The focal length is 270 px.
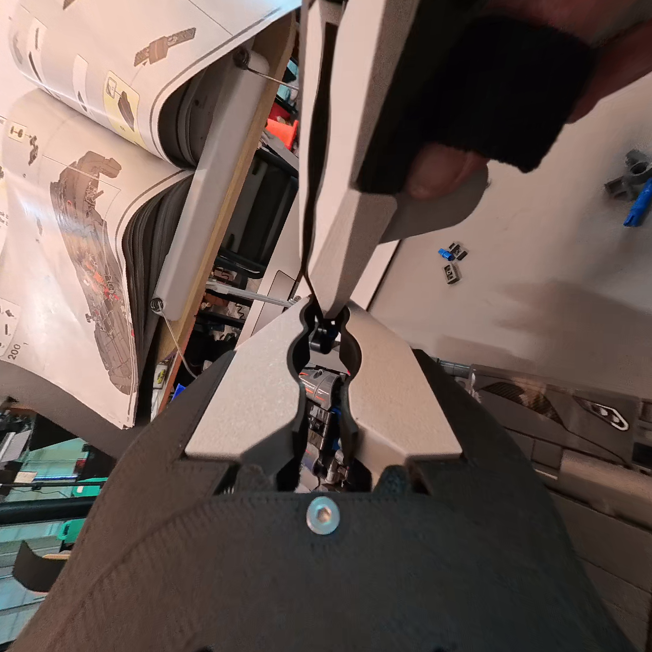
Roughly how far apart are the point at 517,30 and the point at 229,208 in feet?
0.700

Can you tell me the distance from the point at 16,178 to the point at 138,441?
32.5 centimetres

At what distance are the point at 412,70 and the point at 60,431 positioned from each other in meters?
2.185

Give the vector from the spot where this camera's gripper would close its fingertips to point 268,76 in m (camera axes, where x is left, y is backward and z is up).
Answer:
(0.040, -0.035, 0.155)

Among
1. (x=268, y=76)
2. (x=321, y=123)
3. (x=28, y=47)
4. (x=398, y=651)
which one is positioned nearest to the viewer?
(x=398, y=651)

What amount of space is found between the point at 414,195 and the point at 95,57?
0.249 m

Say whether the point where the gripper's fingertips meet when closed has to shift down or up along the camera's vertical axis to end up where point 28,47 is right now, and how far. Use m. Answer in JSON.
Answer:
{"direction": "up", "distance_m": 0.198}

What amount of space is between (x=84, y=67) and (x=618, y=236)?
34.5cm

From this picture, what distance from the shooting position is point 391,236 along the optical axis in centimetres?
9.7

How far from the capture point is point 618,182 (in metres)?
0.145

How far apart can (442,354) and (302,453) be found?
15.8 cm

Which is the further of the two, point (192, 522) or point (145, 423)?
point (145, 423)

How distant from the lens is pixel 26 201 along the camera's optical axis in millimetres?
242

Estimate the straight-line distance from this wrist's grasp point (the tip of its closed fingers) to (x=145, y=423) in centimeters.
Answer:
24.8

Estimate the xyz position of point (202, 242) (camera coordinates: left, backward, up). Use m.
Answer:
(0.102, -0.225, 0.069)

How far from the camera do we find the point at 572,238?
0.517 feet

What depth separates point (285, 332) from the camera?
4.08 inches

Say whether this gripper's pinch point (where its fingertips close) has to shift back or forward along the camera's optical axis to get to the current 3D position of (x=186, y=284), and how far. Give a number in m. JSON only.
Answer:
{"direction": "forward", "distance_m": 0.079}

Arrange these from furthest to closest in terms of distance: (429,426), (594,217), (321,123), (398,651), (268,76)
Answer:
1. (268,76)
2. (594,217)
3. (321,123)
4. (429,426)
5. (398,651)

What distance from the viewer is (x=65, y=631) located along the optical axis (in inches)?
1.49

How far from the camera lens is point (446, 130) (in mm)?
64

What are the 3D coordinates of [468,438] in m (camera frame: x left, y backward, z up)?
(-0.035, -0.066, -0.027)

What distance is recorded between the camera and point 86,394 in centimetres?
27.2

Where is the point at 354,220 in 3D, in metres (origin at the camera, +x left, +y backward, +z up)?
(-0.008, -0.077, 0.030)

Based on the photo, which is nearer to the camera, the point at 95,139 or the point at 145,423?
the point at 95,139

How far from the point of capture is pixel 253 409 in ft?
0.242

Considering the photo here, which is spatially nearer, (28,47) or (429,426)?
(429,426)
